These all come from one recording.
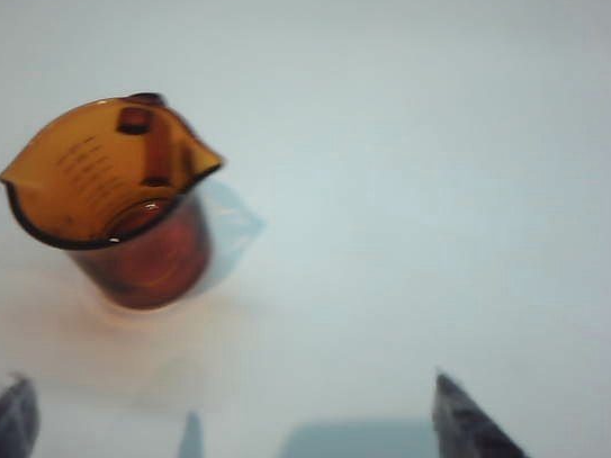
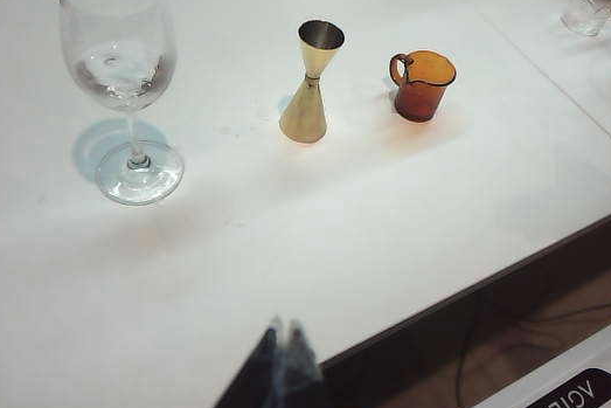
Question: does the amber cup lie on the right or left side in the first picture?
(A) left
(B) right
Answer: A

